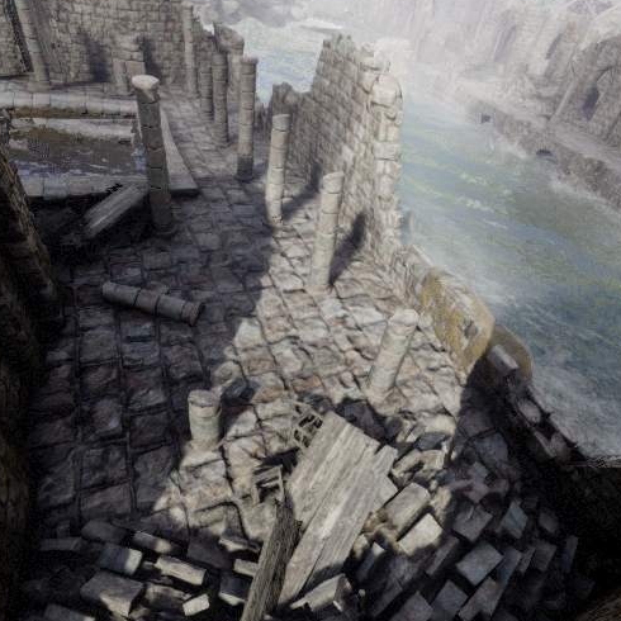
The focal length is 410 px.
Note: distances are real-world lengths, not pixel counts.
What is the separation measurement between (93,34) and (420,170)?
2076cm

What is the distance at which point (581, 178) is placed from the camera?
30.2 meters

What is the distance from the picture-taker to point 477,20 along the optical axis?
217 feet

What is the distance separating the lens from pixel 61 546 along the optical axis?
557 centimetres

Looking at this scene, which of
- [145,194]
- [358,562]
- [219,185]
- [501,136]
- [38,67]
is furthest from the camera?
[501,136]

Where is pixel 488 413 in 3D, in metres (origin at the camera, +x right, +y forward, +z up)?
(4.05, 9.02, -2.38)

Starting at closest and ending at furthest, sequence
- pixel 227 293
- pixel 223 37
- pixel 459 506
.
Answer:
1. pixel 459 506
2. pixel 227 293
3. pixel 223 37

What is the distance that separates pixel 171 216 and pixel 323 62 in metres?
7.40

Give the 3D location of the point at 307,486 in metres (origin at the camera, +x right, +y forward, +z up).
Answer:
(-0.05, 6.69, -3.02)

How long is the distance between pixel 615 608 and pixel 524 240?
22094 millimetres

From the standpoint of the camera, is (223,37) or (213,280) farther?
(223,37)

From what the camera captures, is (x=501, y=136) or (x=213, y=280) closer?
(x=213, y=280)

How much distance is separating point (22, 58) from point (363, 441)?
1021 inches

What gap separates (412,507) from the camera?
645cm

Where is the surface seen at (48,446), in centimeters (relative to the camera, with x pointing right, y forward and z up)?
(-459, 696, -241)

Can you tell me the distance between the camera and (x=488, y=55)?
176ft

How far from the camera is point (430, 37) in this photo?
51.1m

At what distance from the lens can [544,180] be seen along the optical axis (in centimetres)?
3082

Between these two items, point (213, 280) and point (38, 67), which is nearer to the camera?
point (213, 280)

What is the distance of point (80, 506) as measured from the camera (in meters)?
6.30

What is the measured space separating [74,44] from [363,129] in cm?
1841

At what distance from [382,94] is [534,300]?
12.5 m

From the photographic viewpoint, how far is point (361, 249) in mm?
13608
